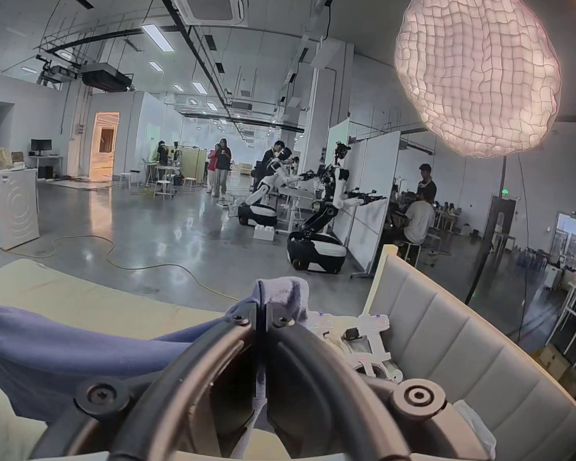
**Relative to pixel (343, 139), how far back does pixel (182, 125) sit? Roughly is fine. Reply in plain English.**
by 9 feet

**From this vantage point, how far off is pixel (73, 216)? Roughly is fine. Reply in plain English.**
It's about 8 feet away.

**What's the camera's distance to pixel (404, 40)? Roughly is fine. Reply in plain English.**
Around 2 feet.

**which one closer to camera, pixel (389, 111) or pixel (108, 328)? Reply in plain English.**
The closer one is pixel (108, 328).

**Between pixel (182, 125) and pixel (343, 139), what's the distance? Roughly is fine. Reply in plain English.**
About 18 feet.

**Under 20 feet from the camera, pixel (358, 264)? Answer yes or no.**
yes

